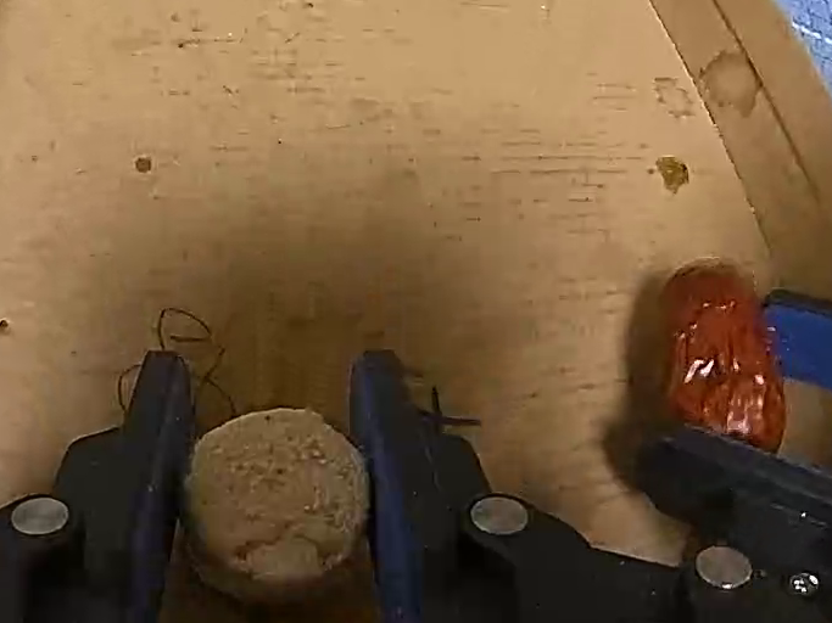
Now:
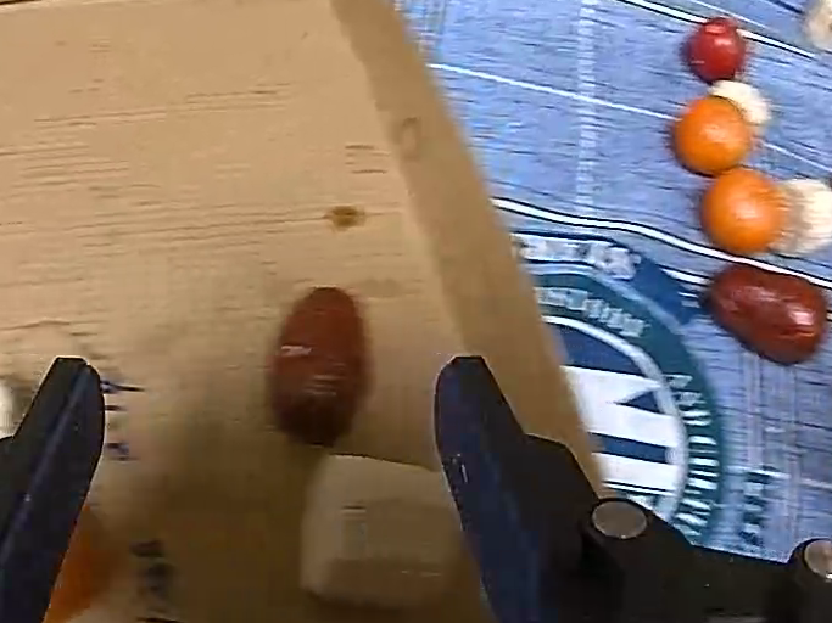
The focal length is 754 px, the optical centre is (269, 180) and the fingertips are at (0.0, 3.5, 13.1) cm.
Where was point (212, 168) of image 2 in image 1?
[489, 90]
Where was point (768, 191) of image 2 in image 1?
out of view
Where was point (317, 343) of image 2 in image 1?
[727, 352]
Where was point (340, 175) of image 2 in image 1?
[654, 116]
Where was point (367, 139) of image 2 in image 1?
[671, 71]
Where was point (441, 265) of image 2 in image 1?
[776, 245]
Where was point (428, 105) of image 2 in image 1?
[773, 36]
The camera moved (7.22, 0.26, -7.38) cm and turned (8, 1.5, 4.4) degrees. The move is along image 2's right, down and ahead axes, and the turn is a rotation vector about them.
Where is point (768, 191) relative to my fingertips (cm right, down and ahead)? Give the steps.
In image 1: out of view, so can't triangulate
Estimated depth ≈ 23.0 cm
Right of the camera ≈ 18.1 cm
Down from the camera ≈ 0.4 cm
Offset = (right, down, depth) - fingertips = (18.1, 0.4, 23.0) - (0.0, 3.5, 13.1) = (18.1, -3.1, 9.9) cm
If I closed now, would that point be between the fingertips? no
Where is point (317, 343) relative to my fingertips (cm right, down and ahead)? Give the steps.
In image 1: (727, 352)
Lens distortion: too large to triangulate
Estimated depth ≈ 18.8 cm
Right of the camera = (x - centre x) × depth / focal length = (317 - 269) × 18.8 / 754 = 1.2 cm
Down from the camera = (y - centre y) × depth / focal length = (343 - 180) × 18.8 / 754 = 4.1 cm
Offset = (right, down, depth) - fingertips = (1.2, 4.1, 18.8) - (0.0, 3.5, 13.1) = (1.2, 0.6, 5.7) cm
If I closed now, would that point be between the fingertips? no
